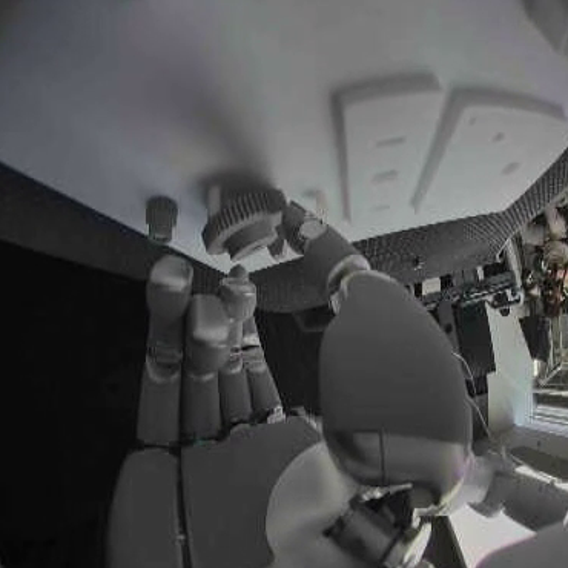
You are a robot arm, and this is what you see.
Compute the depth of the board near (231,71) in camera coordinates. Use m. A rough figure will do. 0.06 m.
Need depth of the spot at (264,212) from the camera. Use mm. 120 mm.
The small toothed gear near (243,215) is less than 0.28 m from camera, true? Yes.
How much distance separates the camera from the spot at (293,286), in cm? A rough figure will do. 40 cm.
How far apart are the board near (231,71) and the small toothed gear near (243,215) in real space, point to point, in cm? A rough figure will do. 6 cm.
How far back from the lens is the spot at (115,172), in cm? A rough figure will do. 9 cm.
